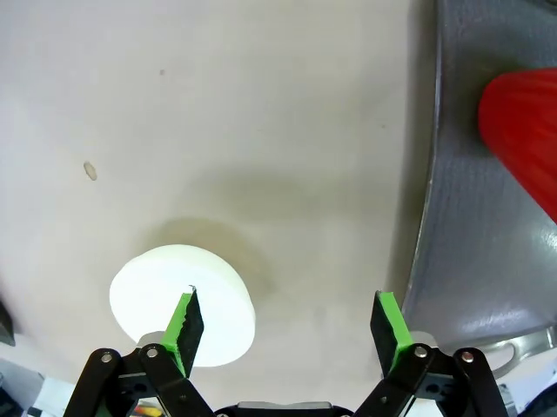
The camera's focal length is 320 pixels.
> Tell me how far into the scene the spot at pixel 204,97 sits, measured from the camera. I need it in centimetres. Reply in plain English.
18.9 cm from the camera.
> Estimate the distance that separates the spot at pixel 312,44 and the spot at pixel 169,349. I need it in centimetres. Reply in plain English.
17.6 cm or so.
> Check whether the distance from the camera to the spot at pixel 312,44 is below 9 cm. Reply YES or NO.
NO
> At what distance from the camera does the spot at pixel 17,166 appear, in centimetres? Reply in plain English.
21.5 cm.
> Could you tell me how far apart the spot at pixel 17,166 and the spot at pixel 204,97 really are, in centimetres? Reply in plain English.
Roughly 19.5 cm.
> In terms of depth, which comes first from the camera: the spot at pixel 392,199 or the spot at pixel 169,349? Reply in plain English.
The spot at pixel 169,349 is in front.
> what depth is the spot at pixel 494,118 at
I need it in centimetres. Reply in plain English.
About 15.5 cm.
> depth of the spot at pixel 39,331
I need it in centimetres. Reply in plain English.
Close to 33.3 cm.
